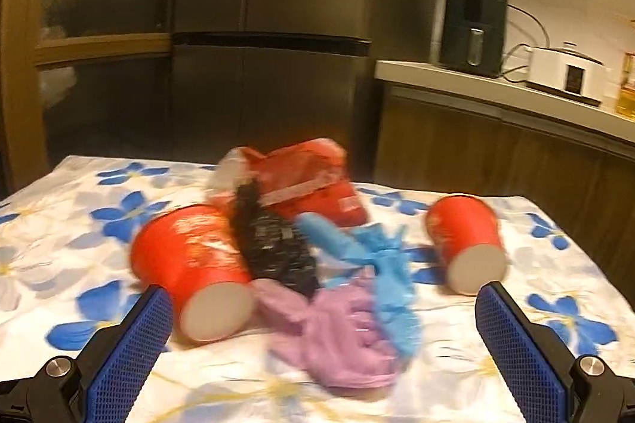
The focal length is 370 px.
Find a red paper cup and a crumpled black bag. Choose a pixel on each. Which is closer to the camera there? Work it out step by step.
Red paper cup: pixel (192, 266), depth ~ 21.0 cm
Crumpled black bag: pixel (276, 249), depth ~ 24.6 cm
Compare the depths: 21.0 < 24.6
Answer: red paper cup
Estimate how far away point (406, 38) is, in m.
1.075
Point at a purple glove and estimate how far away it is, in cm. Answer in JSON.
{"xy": [344, 344], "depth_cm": 19.6}
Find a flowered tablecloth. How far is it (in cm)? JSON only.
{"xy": [219, 419], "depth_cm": 16.2}
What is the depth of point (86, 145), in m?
1.066
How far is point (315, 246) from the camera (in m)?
0.289
